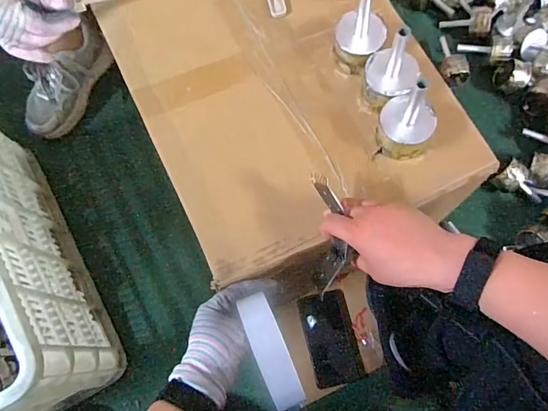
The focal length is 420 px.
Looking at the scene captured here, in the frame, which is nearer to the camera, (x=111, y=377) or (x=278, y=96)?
(x=278, y=96)

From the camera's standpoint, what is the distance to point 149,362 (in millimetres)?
797

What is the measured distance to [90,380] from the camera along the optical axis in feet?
2.21

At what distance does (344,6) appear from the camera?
22.99 inches

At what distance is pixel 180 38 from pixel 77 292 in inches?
18.62

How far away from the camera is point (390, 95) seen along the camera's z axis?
0.49 metres

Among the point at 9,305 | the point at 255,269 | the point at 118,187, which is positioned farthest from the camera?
the point at 118,187

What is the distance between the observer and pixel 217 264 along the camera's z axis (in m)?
0.47

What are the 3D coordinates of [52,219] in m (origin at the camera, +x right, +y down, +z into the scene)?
(-0.417, 0.028, 0.817)

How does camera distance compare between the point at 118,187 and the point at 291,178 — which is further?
the point at 118,187

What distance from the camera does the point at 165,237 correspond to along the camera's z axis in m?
0.86

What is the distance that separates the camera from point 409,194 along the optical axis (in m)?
0.49

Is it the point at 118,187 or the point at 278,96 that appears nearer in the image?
the point at 278,96

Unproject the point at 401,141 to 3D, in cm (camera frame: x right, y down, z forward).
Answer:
(14.1, -7.0, 47.0)

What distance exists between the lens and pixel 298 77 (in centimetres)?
55.9

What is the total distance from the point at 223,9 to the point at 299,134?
0.22 meters

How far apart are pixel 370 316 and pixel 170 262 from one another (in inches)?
16.04

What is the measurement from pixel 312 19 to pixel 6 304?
0.53 metres

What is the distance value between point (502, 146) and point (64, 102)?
925mm

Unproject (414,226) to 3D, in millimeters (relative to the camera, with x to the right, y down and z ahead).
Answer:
(128, 19, 380)

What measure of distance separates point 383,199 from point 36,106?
76.3cm

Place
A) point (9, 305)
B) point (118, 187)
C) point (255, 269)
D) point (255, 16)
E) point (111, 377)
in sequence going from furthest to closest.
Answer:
point (118, 187) > point (111, 377) > point (255, 16) > point (9, 305) > point (255, 269)

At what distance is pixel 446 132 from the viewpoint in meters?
0.51
